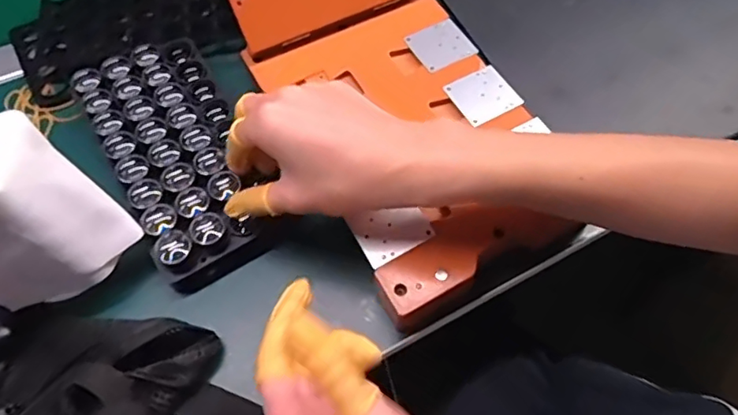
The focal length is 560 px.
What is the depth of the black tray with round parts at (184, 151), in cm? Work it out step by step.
Opposite edges: (126, 51), (235, 270)
Actual size ~ 18.0 cm
Size in the image = sqrt((235 - 126)**2 + (270 - 51)**2) = 245 px
Distance = focal length * actual size / size in the image = 560 * 18.0 / 245 = 41.1 cm
